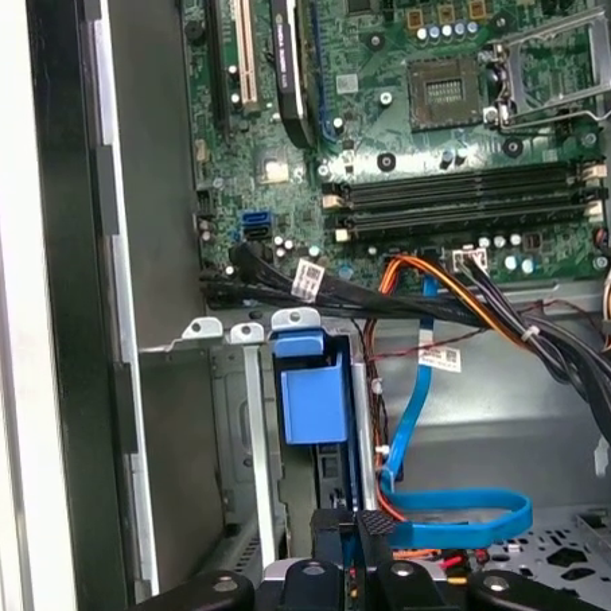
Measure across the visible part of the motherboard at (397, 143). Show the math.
True span ≈ 24.7 cm
Edge pixels: (193, 143), (602, 143)
Span in pixels = 602 - 193 = 409 px
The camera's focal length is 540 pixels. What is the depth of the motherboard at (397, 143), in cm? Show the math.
Depth = focal length * true span / span in pixels = 540 * 24.7 / 409 = 32.6 cm
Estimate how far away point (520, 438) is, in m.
0.335
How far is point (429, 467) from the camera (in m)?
0.341
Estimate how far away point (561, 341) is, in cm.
25.9
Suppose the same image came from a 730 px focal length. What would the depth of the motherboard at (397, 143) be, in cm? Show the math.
Depth = focal length * true span / span in pixels = 730 * 24.7 / 409 = 44.1 cm
